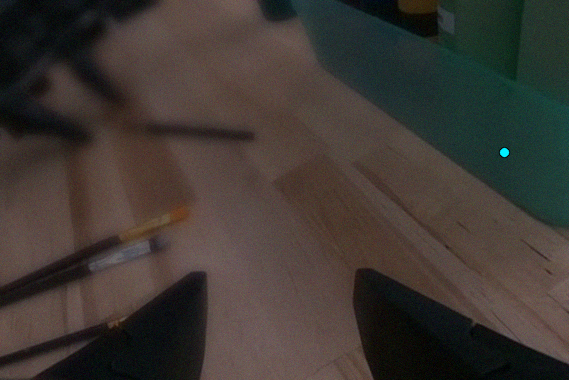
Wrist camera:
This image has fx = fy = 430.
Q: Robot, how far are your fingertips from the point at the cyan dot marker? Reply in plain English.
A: Straight-line range from the fingertips to the point at the cyan dot marker: 0.130 m.
